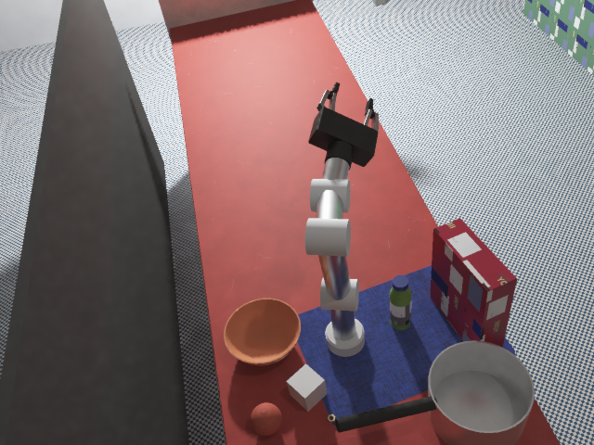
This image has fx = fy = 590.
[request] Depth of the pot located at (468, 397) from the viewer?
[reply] 107.3 cm.
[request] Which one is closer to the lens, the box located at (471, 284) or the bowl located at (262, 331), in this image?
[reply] The box.
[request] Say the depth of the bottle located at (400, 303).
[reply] 113.3 cm.
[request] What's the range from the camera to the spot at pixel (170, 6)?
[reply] 222.4 cm.
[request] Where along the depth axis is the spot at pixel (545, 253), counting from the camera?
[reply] 207.9 cm.
